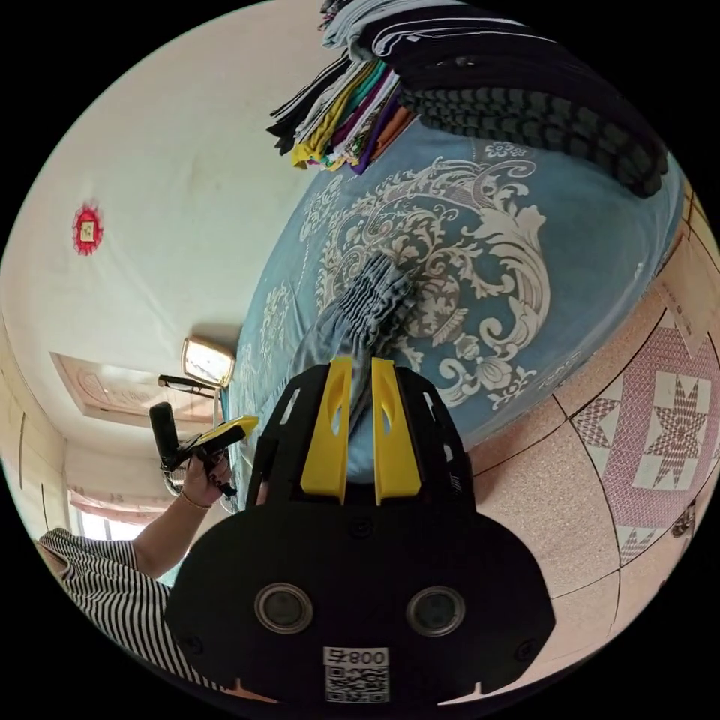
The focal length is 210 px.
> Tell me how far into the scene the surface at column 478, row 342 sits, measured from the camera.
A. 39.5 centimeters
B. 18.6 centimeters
B
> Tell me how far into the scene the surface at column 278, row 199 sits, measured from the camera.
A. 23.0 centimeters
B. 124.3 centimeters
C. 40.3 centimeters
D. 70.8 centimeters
D
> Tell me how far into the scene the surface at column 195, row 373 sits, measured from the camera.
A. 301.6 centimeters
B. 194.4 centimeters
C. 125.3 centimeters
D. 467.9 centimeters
C
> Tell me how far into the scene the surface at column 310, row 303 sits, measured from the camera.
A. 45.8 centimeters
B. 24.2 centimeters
A
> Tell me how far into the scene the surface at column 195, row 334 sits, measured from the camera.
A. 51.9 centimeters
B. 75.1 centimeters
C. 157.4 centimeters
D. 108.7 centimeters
D
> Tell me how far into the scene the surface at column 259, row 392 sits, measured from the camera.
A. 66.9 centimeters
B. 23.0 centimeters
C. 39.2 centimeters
A
